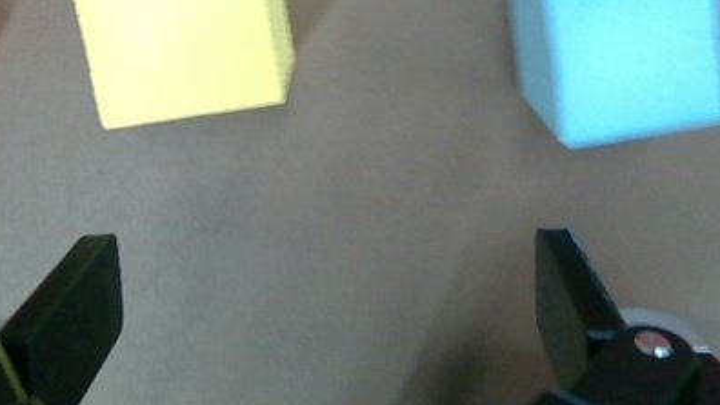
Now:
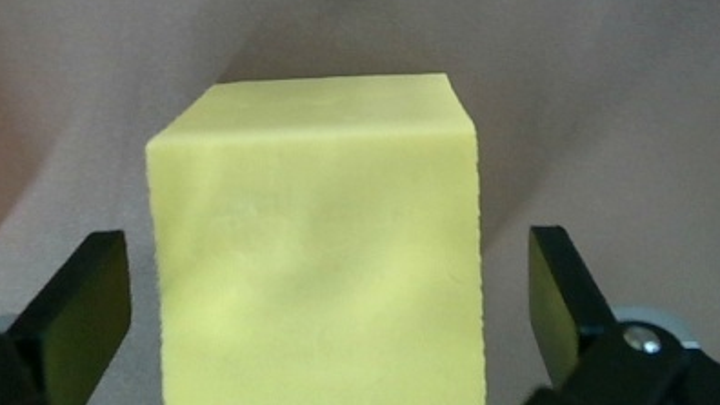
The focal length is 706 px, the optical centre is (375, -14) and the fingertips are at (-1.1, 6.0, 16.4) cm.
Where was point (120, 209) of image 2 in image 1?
[67, 30]
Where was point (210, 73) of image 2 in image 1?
out of view
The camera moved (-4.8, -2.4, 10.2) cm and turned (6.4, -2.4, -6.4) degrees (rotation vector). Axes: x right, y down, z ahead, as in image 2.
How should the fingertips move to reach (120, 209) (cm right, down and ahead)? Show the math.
In image 1: (67, 30)
Lens distortion: small
With the camera's turn undone = (67, 30) rotated by (-6.4, 2.4, 6.4) degrees = (91, 75)
Parallax in y = 75 - 209 = -134 px
Pixels from centre = 75 - (-14) = 89 px
Depth = (focal length * move down - pixels from centre * move ahead) / parallax = (706 * (-2.4) - 89 * 10.2) / (-134) = (-1694.4 - 907.8) / (-134) = -2602.2 / (-134) = 19.4 cm
Right of the camera = (x - centre x) * depth / focal length = (120 - 375) * 19.4 / 706 = -7.0 cm
Down from the camera = (y - centre y) * depth / focal length = (209 - (-14)) * 19.4 / 706 = 6.1 cm
From the fingertips = (right, down, depth) - fingertips = (-7.0, 6.1, 19.4) - (-1.1, 6.0, 16.4) = (-5.9, 0.1, 3.0) cm
Would closing now pinch that exact spot? no
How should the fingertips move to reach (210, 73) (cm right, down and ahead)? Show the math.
In image 1: out of view, so can't triangulate
Depth by eye: about 19.0 cm
Right of the camera = (x - centre x) * depth / focal length = (210 - 375) * 19.0 / 706 = -4.4 cm
Down from the camera = (y - centre y) * depth / focal length = (73 - (-14)) * 19.0 / 706 = 2.3 cm
From the fingertips = (right, down, depth) - fingertips = (-4.4, 2.3, 19.0) - (-1.1, 6.0, 16.4) = (-3.3, -3.7, 2.6) cm
Would closing now pinch that exact spot? no
